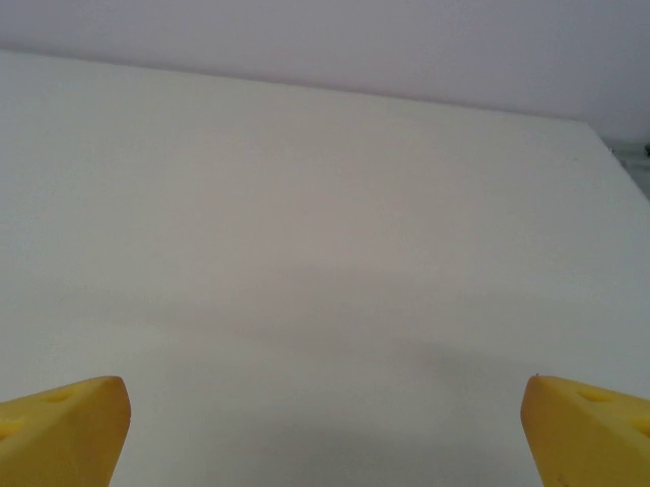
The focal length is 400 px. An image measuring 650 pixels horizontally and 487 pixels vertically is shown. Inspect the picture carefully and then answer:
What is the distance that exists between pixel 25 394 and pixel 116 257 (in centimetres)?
8.9

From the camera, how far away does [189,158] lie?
0.328m

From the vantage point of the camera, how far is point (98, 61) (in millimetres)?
497

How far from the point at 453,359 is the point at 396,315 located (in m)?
0.038

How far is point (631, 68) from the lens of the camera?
1.317 ft

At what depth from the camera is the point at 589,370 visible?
203 millimetres

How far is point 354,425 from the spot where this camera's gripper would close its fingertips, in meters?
0.094

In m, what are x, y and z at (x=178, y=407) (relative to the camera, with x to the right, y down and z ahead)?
(-0.066, 0.073, 0.176)

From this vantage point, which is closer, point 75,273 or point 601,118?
point 75,273

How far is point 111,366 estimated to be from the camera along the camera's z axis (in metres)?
0.189

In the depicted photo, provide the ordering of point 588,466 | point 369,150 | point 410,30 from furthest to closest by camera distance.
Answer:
1. point 410,30
2. point 369,150
3. point 588,466

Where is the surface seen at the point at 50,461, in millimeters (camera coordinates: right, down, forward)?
(-48, 38, 68)

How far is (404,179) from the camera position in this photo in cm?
32.6

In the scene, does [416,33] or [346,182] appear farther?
[416,33]

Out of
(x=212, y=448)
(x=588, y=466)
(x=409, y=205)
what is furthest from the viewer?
(x=409, y=205)

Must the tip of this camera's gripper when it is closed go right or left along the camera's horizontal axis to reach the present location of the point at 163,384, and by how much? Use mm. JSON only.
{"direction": "left", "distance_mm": 77}

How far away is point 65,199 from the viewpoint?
0.279m

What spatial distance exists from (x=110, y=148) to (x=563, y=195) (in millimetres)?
379

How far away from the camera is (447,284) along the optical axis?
241 millimetres

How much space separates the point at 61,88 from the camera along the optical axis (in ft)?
1.350

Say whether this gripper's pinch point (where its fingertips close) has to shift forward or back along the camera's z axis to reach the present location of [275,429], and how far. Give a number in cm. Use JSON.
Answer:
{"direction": "forward", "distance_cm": 7.8}

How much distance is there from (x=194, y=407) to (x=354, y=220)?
6.27 inches

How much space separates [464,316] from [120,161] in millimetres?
284

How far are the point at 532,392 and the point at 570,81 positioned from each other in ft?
1.452

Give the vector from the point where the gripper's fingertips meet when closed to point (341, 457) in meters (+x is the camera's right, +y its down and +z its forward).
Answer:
(0.005, 0.054, 0.072)

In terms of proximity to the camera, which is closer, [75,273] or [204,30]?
[75,273]

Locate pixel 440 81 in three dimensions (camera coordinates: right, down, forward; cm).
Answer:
(12.8, -18.2, 44.3)
